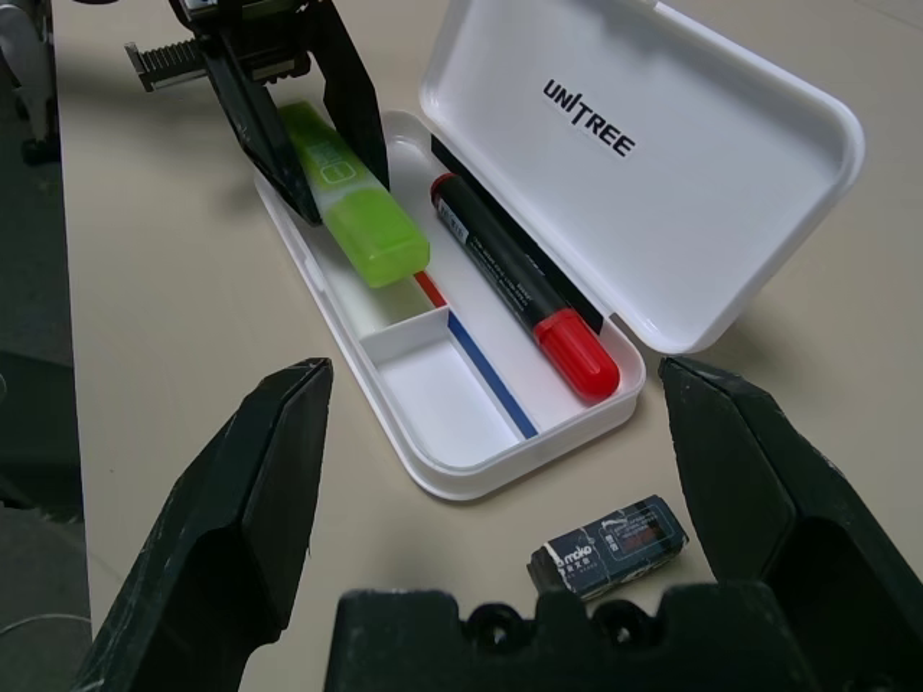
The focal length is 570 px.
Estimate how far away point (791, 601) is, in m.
0.080
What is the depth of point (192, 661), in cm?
6.9
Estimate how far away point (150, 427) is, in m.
0.183
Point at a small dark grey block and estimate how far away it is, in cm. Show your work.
Pixel: (615, 545)
Edge pixels: (538, 589), (677, 519)
Span in pixels = sqrt((677 - 538)^2 + (589 - 519)^2) = 156 px
Actual span ≈ 4.3 cm
Distance from the camera = focal length * actual span / span in pixels = 570 * 4.3 / 156 = 15.7 cm
